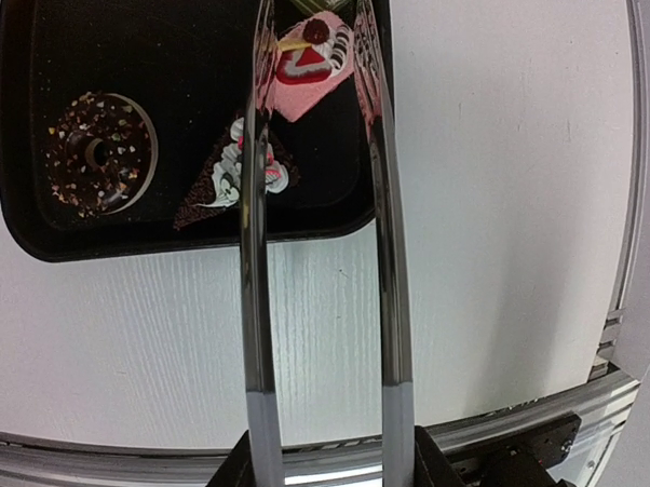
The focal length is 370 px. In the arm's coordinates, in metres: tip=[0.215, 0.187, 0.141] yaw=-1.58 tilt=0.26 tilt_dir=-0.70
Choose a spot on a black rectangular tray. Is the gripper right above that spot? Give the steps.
Black rectangular tray: at (174, 54)
Where the gripper would land: (296, 281)
Offset right in the image ≈ -0.069 m
Offset up in the image ≈ 0.144 m
Image right, in the arm's axes = (cos(yaw), sin(yaw)) = (cos(-1.58), sin(-1.58)) = (-0.009, -1.000)
Image up, in the arm's axes = (-sin(yaw), cos(yaw)) = (1.000, -0.009)
Move = offset right × image right + offset up × image up = -0.069 × (-0.009, -1.000) + 0.144 × (1.000, -0.009) = (0.145, 0.068) m
Goal = tip + move = (0.215, 0.187) + (0.145, 0.068) = (0.360, 0.255) m
Length of the move = √(0.145² + 0.068²) = 0.160 m
Lined up (within 0.02 m)? 0.160 ≥ 0.02, so no
